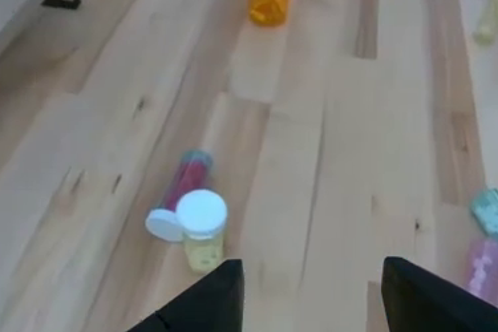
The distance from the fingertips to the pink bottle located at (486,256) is 221 millimeters.
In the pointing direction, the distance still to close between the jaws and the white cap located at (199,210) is 115 millimeters.
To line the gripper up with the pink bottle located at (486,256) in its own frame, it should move 131 millimeters right and 76 millimeters down.
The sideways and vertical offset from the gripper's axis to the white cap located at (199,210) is 49 millimeters left and 25 millimeters down.
